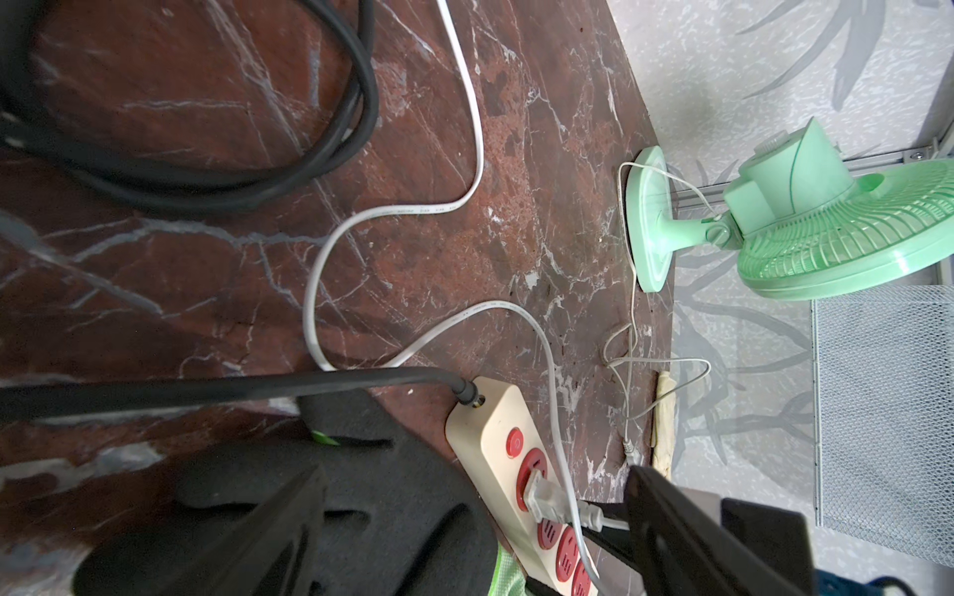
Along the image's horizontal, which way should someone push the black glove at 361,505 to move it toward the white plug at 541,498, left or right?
right
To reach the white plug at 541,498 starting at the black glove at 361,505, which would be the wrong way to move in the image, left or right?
left
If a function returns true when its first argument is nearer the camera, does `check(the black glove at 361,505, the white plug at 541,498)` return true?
yes
